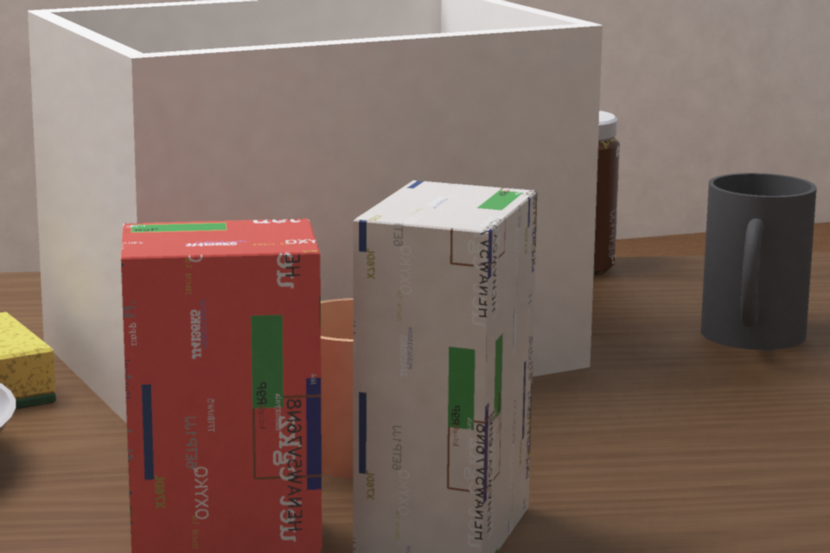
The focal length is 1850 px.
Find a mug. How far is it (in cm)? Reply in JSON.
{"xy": [757, 260], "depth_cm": 117.8}
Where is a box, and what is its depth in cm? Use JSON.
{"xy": [443, 368], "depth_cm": 86.8}
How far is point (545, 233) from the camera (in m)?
1.15
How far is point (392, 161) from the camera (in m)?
1.09
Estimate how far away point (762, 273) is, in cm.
121.3
